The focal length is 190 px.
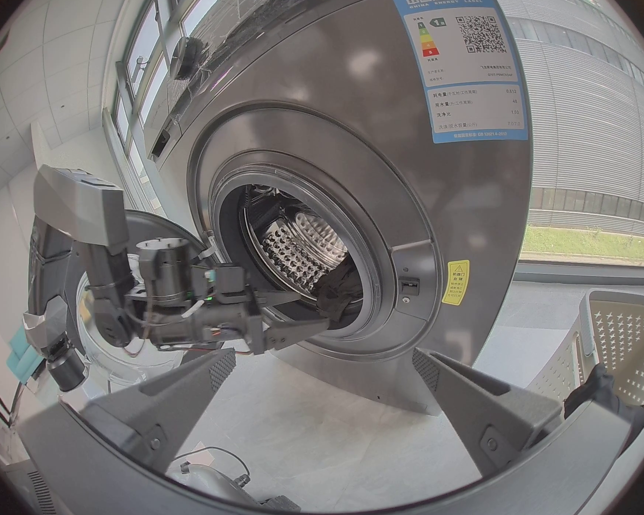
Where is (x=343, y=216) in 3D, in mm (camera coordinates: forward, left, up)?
(187, -21, 41)

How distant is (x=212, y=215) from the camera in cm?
31.4

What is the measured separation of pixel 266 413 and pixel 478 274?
68.9 cm

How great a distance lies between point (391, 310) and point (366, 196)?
14.6cm

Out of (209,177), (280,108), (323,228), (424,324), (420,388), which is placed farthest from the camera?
(323,228)

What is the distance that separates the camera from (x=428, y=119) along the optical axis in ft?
0.325

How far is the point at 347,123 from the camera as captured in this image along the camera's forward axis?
12.7 centimetres

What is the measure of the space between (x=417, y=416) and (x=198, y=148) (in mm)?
750

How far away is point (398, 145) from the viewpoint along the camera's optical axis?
0.120m

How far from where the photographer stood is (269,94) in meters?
0.136

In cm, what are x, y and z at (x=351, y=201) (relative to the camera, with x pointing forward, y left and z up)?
(17.4, -2.7, 5.2)

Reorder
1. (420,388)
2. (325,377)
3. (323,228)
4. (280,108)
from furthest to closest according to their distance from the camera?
(323,228), (325,377), (420,388), (280,108)

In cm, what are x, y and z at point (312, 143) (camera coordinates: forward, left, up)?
(15.3, 0.8, 10.0)

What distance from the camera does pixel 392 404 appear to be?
1.375 feet

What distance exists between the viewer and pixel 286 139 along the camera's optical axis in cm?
16.2

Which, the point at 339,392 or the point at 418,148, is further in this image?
the point at 339,392

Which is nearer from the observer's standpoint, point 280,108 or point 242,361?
point 280,108

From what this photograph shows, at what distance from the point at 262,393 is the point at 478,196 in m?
0.761

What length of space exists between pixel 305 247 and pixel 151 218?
1.495ft

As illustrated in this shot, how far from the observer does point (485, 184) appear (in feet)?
0.339

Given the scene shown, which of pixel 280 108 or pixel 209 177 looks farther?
pixel 209 177

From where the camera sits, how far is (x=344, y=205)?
181 millimetres

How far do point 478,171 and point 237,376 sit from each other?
879 mm
